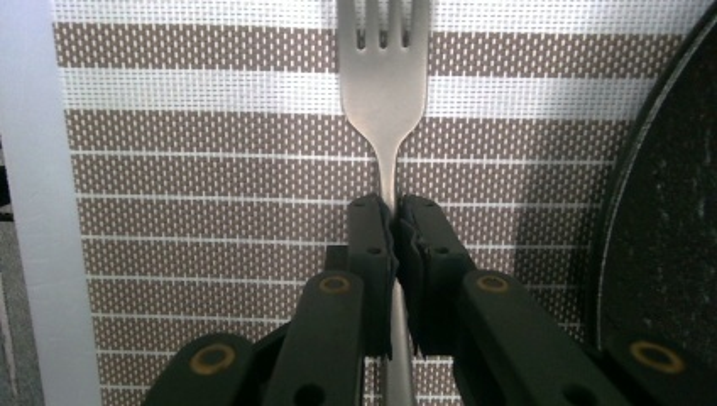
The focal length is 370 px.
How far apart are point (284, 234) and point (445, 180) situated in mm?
51

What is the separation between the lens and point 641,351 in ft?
0.18

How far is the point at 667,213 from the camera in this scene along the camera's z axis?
9.2cm

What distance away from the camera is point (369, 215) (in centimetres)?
8.3

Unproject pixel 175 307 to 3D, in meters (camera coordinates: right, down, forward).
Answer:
(-0.058, 0.033, 0.117)

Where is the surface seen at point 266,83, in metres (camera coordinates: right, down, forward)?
(-0.025, -0.033, 0.101)

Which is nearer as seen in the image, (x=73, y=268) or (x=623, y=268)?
(x=623, y=268)

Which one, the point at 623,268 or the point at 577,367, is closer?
the point at 577,367

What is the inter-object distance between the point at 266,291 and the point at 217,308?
1.7 cm

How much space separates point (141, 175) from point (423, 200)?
0.270 ft

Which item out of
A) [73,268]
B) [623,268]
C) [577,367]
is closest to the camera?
[577,367]

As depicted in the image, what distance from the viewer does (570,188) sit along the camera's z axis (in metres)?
0.11

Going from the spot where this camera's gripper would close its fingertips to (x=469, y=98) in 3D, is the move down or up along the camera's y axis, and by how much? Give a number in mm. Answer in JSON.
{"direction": "up", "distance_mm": 36}

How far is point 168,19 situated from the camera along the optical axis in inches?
3.85

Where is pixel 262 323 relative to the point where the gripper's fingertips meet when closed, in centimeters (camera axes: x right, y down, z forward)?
(-3.9, 3.2, 0.5)

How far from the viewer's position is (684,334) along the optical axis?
103 millimetres

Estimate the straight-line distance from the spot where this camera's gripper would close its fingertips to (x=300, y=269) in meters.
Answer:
0.03

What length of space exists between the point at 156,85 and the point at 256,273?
0.06 m

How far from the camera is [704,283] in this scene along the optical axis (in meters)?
0.10

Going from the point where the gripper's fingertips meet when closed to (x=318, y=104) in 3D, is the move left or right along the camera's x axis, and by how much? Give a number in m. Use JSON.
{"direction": "left", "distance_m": 0.020}

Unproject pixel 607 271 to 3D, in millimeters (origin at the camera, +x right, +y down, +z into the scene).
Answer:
(62, 17, 91)

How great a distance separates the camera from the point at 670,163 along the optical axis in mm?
88

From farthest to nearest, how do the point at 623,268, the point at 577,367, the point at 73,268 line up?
the point at 73,268 → the point at 623,268 → the point at 577,367

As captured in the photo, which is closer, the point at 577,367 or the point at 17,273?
the point at 577,367

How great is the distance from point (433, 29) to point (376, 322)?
7.7 centimetres

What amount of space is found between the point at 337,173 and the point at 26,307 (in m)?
0.11

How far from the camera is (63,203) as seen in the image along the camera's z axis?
0.358 ft
